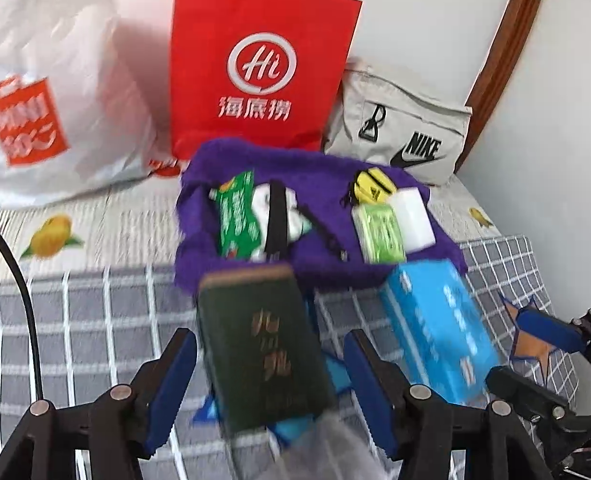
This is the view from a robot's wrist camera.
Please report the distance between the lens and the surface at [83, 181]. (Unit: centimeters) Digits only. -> 27.4
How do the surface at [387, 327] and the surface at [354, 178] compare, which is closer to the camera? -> surface at [387, 327]
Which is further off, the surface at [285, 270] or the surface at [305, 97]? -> surface at [305, 97]
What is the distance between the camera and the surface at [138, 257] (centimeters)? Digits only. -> 27.8
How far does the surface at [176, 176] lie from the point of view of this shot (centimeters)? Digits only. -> 37.1
